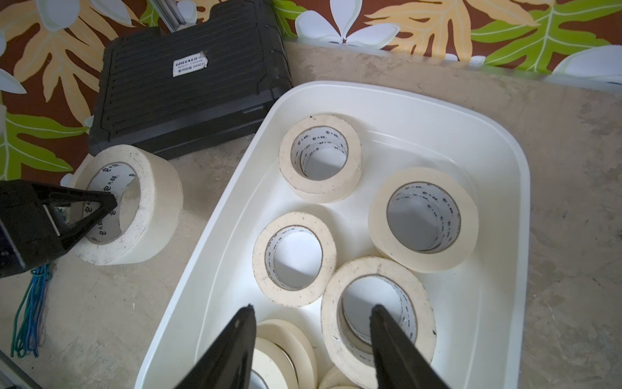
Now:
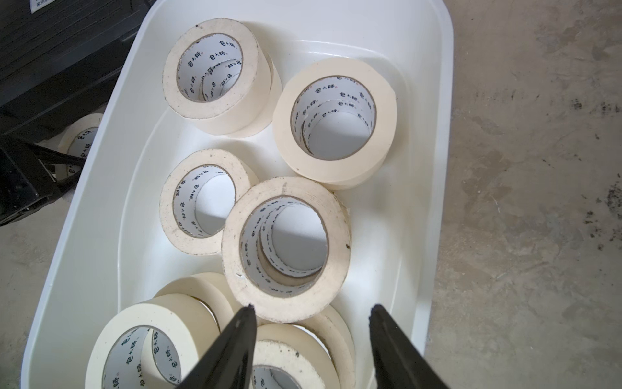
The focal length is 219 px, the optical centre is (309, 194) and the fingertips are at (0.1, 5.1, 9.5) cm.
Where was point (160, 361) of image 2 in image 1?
out of view
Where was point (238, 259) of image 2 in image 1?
[336, 323]
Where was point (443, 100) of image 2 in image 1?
[524, 227]
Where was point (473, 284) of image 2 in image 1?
[529, 384]
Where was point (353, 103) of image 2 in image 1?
[431, 200]
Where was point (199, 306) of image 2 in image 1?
[282, 354]
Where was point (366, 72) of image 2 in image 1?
[453, 185]
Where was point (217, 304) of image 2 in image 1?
[297, 355]
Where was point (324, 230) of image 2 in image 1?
[413, 312]
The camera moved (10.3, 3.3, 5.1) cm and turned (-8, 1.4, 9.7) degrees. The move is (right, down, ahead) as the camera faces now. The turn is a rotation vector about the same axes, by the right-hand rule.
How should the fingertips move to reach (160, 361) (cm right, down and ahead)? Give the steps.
Same point in image 1: out of view, so can't triangulate
Depth by eye ~ 23.4 cm
Right of the camera ~ -16.0 cm
Down from the camera ~ 16.7 cm
Offset = (right, down, depth) - fingertips = (-16.0, 16.7, 23.4) - (0.1, 5.1, 9.5) = (-16.1, 11.6, 13.9) cm
Between the fingers? no
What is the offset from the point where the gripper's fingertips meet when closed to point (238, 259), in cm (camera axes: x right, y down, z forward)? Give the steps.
Same point in image 1: (336, 323)
Lens distortion: small
Corrected for the turn = (336, 323) rotated by (8, -1.4, -9.7) degrees = (346, 279)
Parallax in x = 346 - 238 = 108 px
Pixels from centre = 346 - 309 = 37 px
Depth = (focal length * move right - pixels from centre * move ahead) / parallax = (219 * 10.3 - 37 * 5.1) / 108 = (2255.7 - 188.7) / 108 = 2067 / 108 = 19.1 cm
Right of the camera ~ -6.2 cm
Down from the camera ~ 5.3 cm
Offset = (right, down, depth) - fingertips = (-6.2, 5.3, 19.1) - (0.1, 5.1, 9.5) = (-6.3, 0.2, 9.6) cm
Between the fingers? no
